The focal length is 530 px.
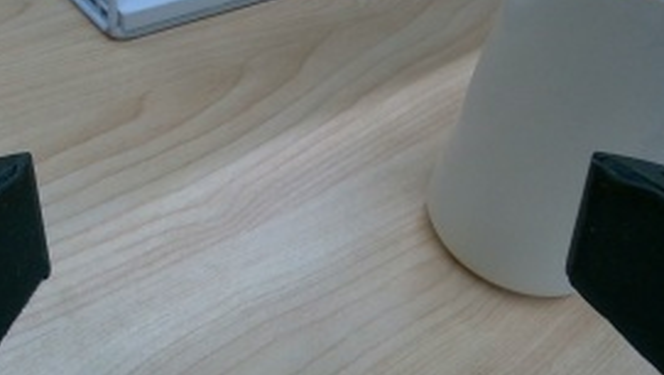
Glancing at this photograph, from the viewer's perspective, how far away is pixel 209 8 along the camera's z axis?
269 millimetres

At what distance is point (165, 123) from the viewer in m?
0.21

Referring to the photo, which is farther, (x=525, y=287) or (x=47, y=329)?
(x=525, y=287)

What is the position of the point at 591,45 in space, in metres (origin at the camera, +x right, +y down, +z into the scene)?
(0.057, -0.032, 0.125)

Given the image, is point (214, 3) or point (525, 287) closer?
point (525, 287)

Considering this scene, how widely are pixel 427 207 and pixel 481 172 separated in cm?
4.6

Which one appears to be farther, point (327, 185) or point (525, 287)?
point (327, 185)

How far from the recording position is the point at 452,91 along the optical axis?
26.5cm

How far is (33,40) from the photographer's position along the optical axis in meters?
0.23

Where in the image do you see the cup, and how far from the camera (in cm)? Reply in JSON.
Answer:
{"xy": [633, 74], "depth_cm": 12.4}

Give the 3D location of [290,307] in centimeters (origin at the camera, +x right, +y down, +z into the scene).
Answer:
(-1.4, 3.8, 16.7)

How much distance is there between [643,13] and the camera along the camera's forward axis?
0.12 m

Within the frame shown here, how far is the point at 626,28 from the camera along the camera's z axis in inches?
4.68

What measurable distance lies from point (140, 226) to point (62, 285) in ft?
0.10

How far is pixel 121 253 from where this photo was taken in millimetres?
168

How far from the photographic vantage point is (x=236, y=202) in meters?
0.19

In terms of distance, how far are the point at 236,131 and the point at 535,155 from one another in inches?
4.60

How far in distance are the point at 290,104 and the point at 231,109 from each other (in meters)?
0.03
